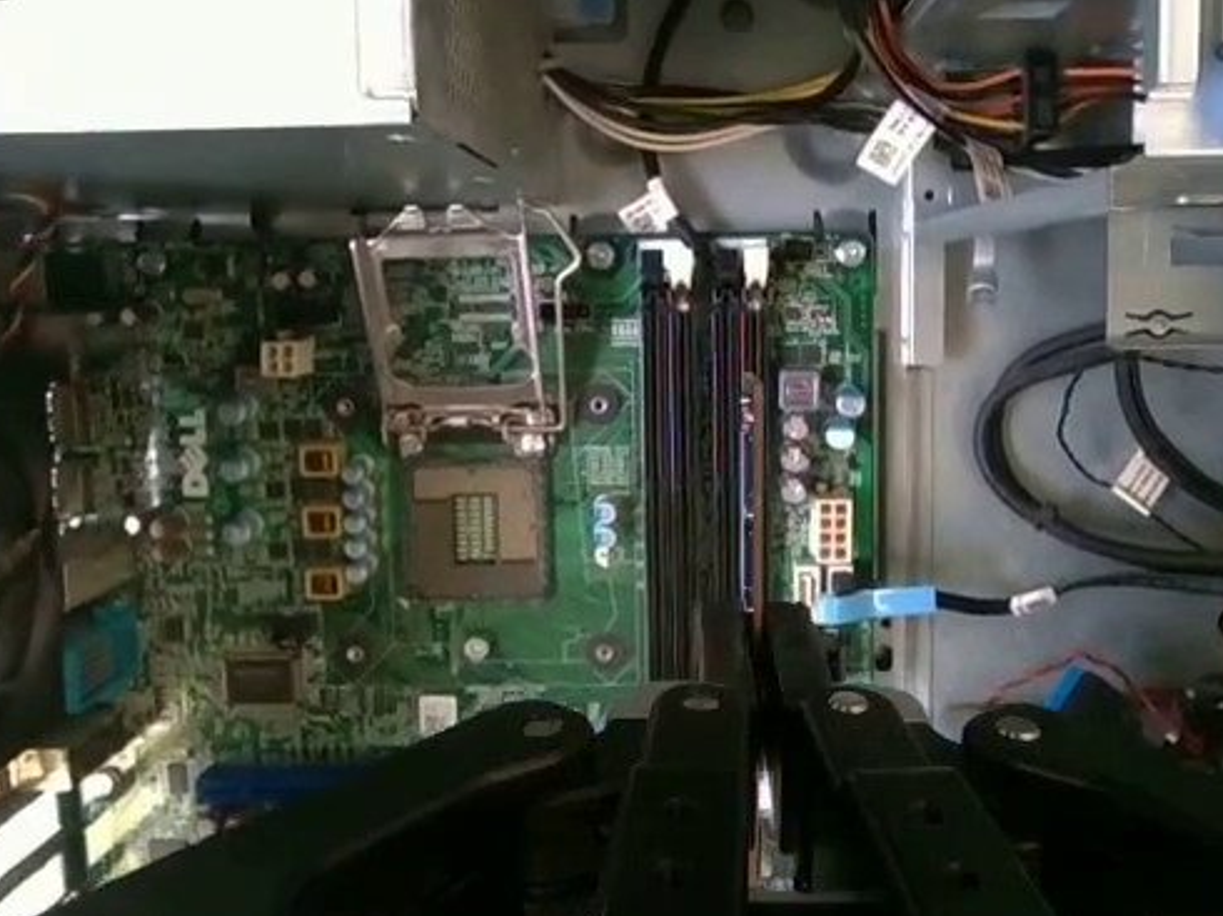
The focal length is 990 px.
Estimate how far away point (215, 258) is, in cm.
28.7
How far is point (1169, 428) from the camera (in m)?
0.30
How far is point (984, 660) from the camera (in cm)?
31.0
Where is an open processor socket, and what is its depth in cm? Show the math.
Pixel: (475, 515)
Endpoints: (405, 532), (547, 528)
Span in the image = √((547 − 405)² + (532 − 528)²) = 142 px
Actual span ≈ 4.2 cm
Depth = focal length × actual span / span in the image = 990 × 4.2 / 142 = 29.3 cm
